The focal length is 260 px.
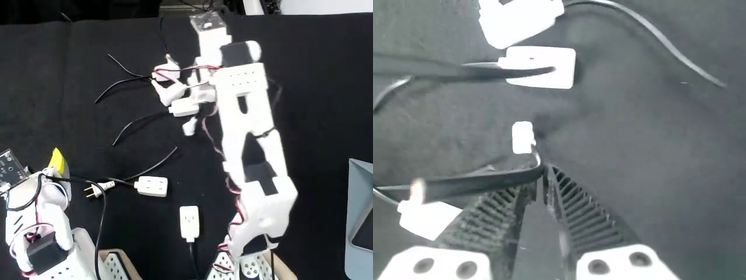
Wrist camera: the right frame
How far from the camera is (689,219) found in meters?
0.245

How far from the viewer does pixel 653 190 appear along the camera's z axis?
0.238m

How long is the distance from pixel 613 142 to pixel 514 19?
0.124 metres

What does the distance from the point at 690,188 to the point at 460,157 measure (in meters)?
0.207

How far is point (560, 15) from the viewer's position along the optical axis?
202mm

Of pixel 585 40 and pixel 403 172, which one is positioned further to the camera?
pixel 403 172

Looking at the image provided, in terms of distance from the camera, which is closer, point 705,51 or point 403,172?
point 705,51

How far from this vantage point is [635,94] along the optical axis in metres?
0.217

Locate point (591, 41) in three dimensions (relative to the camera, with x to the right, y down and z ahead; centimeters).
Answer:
(2.7, -7.4, 20.7)

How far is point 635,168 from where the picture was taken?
234mm

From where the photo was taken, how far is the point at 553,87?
209 millimetres

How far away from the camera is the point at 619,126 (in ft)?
0.734

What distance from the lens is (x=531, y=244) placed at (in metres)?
0.258

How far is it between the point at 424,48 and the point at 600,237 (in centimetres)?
20.2

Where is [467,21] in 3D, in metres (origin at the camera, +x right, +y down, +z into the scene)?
(-0.069, -0.089, 0.207)

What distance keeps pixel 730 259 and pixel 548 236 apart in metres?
0.177

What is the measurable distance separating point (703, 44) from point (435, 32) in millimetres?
209

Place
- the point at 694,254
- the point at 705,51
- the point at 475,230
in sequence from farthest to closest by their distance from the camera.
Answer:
the point at 694,254
the point at 705,51
the point at 475,230

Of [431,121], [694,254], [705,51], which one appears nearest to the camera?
[705,51]

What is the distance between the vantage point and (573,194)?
0.110 m

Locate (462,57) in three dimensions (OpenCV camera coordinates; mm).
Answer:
(-75, -63, 214)

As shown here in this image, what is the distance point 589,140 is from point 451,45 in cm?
13.6

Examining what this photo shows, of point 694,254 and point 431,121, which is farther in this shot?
point 694,254
